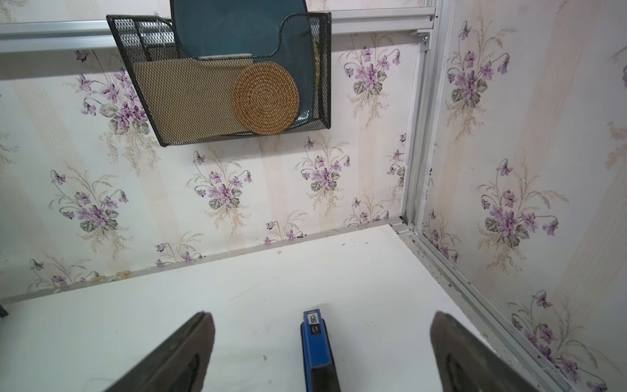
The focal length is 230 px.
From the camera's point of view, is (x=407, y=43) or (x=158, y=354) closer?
(x=158, y=354)

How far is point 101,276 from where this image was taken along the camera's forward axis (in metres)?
0.493

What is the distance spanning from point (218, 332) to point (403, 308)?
286 mm

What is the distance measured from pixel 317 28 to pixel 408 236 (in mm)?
441

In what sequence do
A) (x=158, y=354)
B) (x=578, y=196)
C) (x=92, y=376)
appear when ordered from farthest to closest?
(x=92, y=376)
(x=578, y=196)
(x=158, y=354)

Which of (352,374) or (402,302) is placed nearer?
(352,374)

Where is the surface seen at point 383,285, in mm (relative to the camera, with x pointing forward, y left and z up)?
(402, -124, -145)

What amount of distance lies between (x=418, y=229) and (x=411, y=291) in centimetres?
23.2

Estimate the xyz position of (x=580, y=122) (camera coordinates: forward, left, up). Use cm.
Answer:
(26.4, -31.5, 8.1)

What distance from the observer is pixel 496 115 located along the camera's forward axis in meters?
0.359

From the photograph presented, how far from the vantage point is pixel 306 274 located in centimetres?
43.6

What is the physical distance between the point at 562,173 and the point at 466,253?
0.212 meters

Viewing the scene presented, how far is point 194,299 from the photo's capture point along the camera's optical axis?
0.407 metres

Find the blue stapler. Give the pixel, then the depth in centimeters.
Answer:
[317, 349], 27.3 centimeters

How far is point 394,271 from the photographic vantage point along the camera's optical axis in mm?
423

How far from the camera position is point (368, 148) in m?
0.522

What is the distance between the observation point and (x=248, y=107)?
1.140 ft

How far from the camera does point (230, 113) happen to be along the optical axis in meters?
0.348
